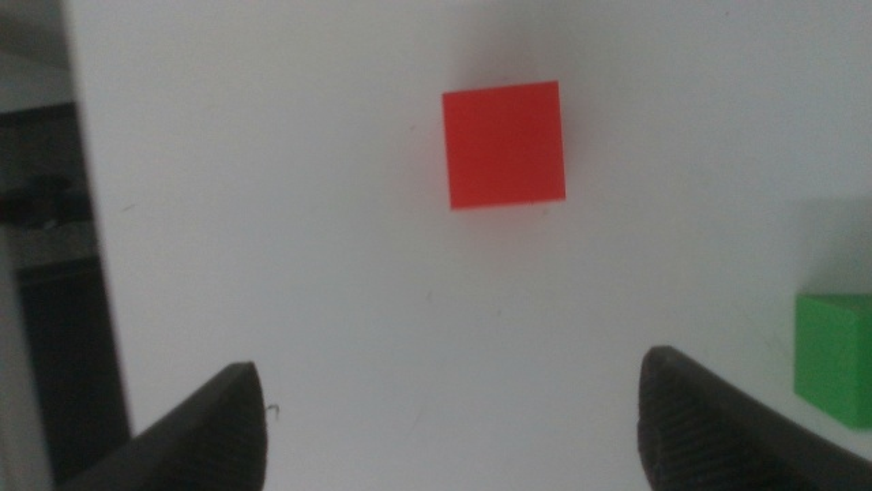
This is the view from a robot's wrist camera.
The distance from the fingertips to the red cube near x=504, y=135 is 5.9 inches.
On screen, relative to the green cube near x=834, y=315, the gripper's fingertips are lower.
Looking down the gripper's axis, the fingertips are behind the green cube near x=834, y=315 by 5.7 inches.
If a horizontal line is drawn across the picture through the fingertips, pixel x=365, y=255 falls above it.
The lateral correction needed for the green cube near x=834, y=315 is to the right.
